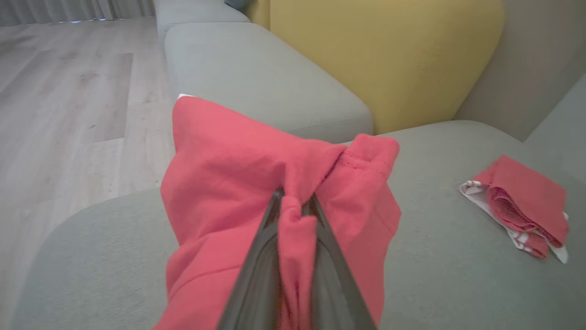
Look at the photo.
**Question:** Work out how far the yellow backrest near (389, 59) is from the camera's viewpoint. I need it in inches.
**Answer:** 25.9 inches

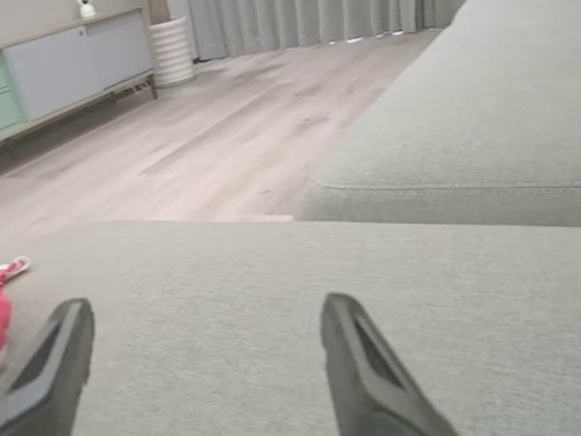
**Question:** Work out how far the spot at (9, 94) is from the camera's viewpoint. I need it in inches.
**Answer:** 91.1 inches

